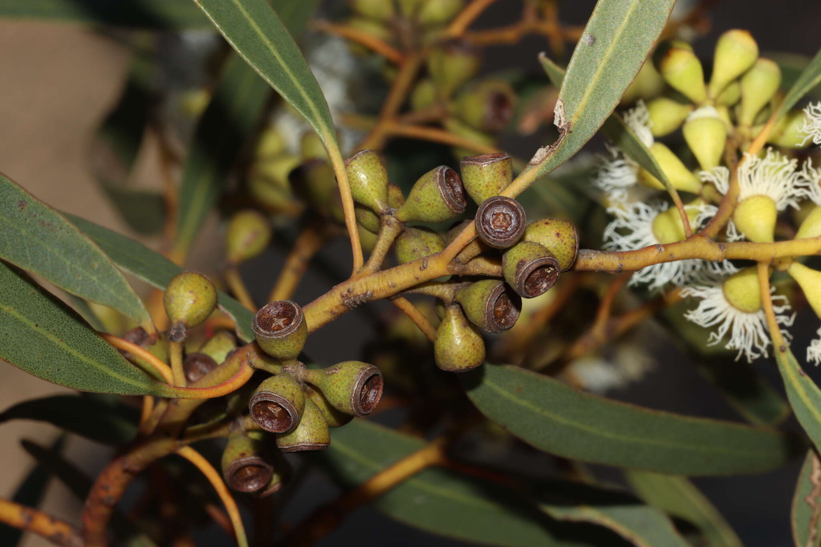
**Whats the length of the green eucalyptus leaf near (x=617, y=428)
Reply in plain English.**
Probably 47 millimeters.

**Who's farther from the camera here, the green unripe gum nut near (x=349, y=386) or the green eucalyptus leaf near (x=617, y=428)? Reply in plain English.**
The green eucalyptus leaf.

